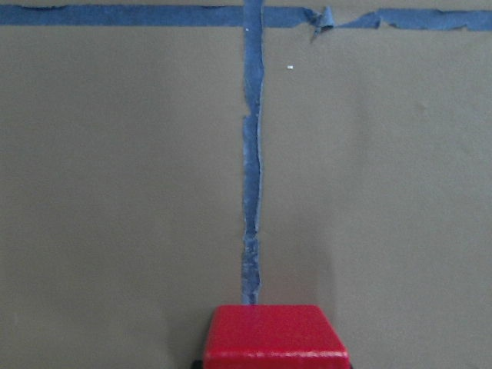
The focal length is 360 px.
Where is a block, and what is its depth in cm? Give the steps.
Pixel: (250, 336)
Edges: (208, 337), (337, 337)
Apparent span = 337 - 208 = 129 px
True span ≈ 4.9 cm
Depth = focal length · true span / apparent span = 360 · 4.9 / 129 = 13.7 cm
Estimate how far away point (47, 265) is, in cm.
17.0
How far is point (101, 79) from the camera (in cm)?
17.0
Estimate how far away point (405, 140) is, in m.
0.17
